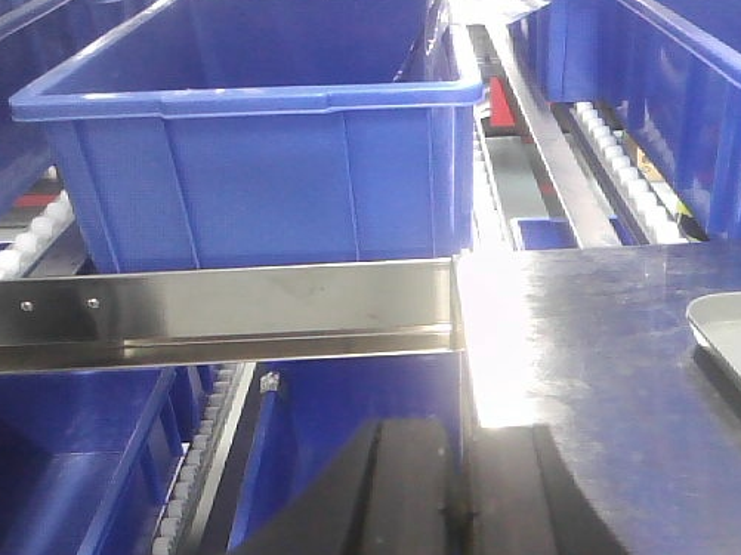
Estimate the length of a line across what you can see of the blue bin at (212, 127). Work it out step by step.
Physical size: about 31.9 cm
Opposite edges: (49, 135), (472, 115)
Size in the image = sqrt((472 - 49)^2 + (135 - 115)^2) = 423 px
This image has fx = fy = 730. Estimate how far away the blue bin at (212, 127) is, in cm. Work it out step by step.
Depth = focal length * physical size / size in the image = 730 * 31.9 / 423 = 55.1 cm
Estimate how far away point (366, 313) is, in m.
0.652
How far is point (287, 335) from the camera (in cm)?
66.6
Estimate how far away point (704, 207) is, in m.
0.677
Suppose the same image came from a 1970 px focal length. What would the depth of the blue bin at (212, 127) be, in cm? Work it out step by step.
Depth = focal length * physical size / size in the image = 1970 * 31.9 / 423 = 148.6 cm
